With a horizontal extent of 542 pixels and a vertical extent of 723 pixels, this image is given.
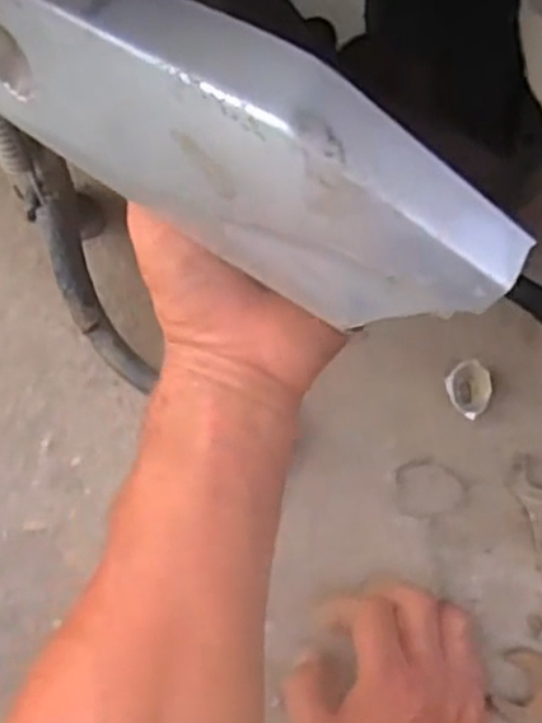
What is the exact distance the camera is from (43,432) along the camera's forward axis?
558mm

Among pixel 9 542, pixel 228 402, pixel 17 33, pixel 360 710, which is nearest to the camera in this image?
pixel 17 33

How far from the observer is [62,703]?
0.289 meters

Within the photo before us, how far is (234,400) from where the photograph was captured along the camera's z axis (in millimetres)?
355

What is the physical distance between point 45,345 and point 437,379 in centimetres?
25.5

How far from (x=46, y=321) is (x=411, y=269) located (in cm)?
36.7

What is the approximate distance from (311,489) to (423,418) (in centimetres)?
8.5

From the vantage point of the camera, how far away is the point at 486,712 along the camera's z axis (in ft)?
1.618

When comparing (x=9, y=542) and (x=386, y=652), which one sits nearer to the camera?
(x=386, y=652)

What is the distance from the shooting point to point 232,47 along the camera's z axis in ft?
0.791

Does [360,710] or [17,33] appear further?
[360,710]

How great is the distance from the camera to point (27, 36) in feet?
0.902

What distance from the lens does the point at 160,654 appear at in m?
0.301

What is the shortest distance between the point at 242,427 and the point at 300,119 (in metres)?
0.144

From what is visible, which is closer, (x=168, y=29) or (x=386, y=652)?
(x=168, y=29)

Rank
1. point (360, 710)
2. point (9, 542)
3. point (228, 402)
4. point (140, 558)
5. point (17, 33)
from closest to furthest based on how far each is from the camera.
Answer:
point (17, 33), point (140, 558), point (228, 402), point (360, 710), point (9, 542)

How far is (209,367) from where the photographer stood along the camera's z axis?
361 mm

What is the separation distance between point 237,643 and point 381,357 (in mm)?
280

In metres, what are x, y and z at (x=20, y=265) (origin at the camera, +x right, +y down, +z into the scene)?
(-0.165, -0.063, 0.588)

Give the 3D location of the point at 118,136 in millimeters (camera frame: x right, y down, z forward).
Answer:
(-47, -69, 277)

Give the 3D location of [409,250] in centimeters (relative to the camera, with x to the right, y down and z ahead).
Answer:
(4.0, -3.2, 25.7)

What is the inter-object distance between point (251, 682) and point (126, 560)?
0.065 m

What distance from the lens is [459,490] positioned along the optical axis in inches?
21.38
